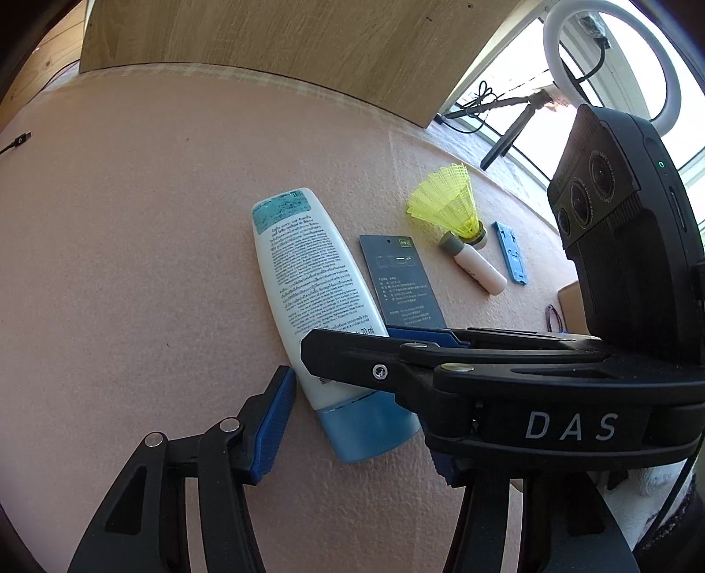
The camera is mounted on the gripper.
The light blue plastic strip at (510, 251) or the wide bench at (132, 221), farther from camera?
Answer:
It would be the light blue plastic strip.
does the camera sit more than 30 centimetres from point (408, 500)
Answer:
No
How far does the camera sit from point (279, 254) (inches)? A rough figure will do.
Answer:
Somewhere near 5 inches.
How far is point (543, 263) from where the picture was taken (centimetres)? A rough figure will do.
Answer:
Estimated at 33 centimetres.
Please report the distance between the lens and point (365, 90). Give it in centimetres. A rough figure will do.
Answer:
That's 27 centimetres.
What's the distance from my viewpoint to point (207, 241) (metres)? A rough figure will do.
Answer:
It's about 0.14 metres away.
